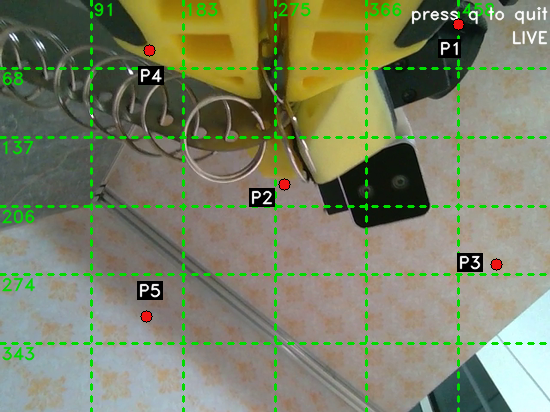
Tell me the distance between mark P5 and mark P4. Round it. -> About 69 centimeters.
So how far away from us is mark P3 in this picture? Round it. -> About 72 centimeters.
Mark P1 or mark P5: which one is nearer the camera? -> Mark P1.
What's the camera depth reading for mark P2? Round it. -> About 78 centimeters.
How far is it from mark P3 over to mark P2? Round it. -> About 49 centimeters.
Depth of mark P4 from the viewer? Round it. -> About 7 centimeters.
